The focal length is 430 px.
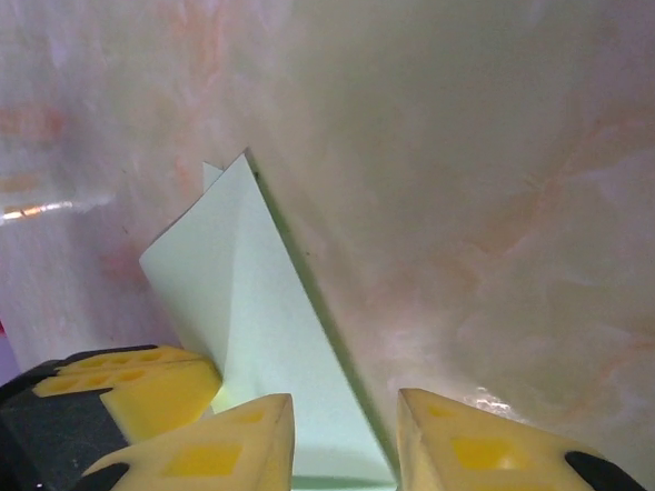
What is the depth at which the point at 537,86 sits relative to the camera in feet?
0.235

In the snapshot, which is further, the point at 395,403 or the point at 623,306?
the point at 395,403

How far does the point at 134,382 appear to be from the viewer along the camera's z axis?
15.5cm

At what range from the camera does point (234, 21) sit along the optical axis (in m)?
0.117

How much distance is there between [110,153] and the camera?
0.193 m

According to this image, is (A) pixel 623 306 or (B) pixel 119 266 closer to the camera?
(A) pixel 623 306

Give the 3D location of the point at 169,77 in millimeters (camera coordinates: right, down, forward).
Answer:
(-53, -56, 145)

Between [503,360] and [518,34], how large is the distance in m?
0.063

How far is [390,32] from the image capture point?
87 mm

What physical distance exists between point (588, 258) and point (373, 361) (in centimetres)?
6.2

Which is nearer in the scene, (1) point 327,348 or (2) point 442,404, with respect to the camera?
(2) point 442,404

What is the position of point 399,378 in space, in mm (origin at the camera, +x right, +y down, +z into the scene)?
(19, 34, 112)

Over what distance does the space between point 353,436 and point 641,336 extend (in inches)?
3.41

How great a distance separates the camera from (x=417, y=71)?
0.085 m

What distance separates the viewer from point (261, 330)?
0.148 metres

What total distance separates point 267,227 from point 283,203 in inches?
0.43

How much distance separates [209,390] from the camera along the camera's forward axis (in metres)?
0.173

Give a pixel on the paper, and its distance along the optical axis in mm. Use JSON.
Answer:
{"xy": [268, 320], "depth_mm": 144}
